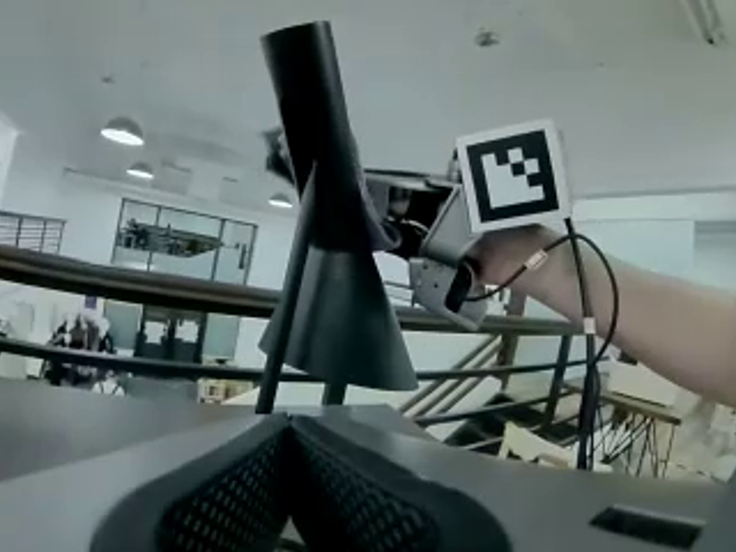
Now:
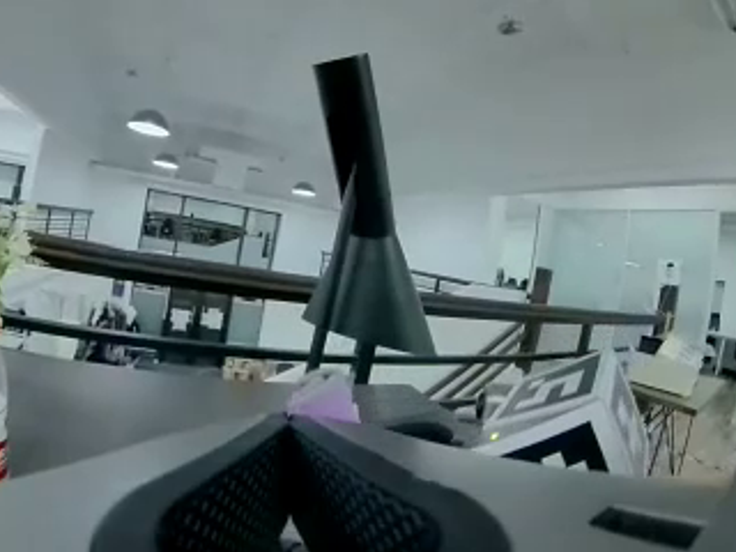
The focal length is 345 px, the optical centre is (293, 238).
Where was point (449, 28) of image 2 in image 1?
[427, 40]
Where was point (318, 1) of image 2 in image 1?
[297, 10]
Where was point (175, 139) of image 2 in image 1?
[150, 148]
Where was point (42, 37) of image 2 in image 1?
[17, 41]
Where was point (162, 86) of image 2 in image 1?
[137, 93]
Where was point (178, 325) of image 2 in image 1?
[153, 339]
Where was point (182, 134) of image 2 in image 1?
[157, 143]
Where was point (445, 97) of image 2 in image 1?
[422, 109]
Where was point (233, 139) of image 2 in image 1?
[210, 149]
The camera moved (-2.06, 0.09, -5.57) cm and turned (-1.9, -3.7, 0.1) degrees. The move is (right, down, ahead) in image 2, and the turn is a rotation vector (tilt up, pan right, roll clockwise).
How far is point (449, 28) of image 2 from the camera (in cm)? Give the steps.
Same point in image 1: (427, 40)
Lens distortion: too large to triangulate
Estimated depth ≈ 290.0 cm
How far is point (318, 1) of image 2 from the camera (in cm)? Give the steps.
Same point in image 1: (297, 10)
Lens distortion: too large to triangulate
Estimated depth ≈ 290.7 cm
